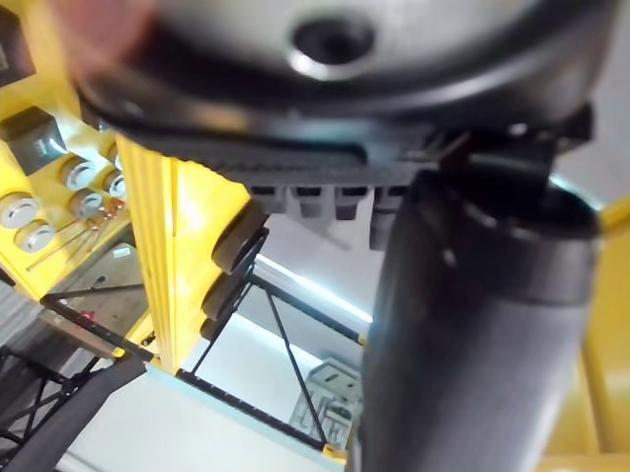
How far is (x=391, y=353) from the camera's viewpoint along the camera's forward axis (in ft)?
0.165

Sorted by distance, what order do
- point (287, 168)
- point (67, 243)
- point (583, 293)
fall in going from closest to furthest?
point (583, 293) < point (287, 168) < point (67, 243)

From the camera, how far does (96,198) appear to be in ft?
3.350

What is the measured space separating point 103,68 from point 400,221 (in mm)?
49

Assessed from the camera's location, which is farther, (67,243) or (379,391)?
(67,243)

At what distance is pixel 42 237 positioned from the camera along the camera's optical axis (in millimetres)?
883

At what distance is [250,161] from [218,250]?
1.621ft

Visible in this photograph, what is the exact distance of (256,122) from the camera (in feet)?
0.155

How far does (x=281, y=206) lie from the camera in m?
0.107

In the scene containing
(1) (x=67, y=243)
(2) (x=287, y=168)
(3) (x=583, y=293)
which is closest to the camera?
(3) (x=583, y=293)

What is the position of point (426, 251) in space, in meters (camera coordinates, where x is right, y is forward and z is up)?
(0.017, 0.045, -0.003)

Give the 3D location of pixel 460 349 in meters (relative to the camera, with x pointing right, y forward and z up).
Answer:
(0.021, 0.041, -0.016)

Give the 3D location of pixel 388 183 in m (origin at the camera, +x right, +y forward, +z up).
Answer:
(0.015, 0.061, 0.011)

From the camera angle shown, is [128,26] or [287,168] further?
[287,168]

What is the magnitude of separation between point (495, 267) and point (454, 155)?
0.064ft

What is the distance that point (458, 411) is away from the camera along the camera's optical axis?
4.2cm

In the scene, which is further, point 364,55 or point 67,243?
point 67,243

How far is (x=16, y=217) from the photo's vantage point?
0.766 m

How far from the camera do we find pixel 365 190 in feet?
0.257

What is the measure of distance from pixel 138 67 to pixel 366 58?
0.100 ft

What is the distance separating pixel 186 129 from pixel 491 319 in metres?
0.054

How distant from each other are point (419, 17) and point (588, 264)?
0.125 ft

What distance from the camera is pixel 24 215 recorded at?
78.4 centimetres
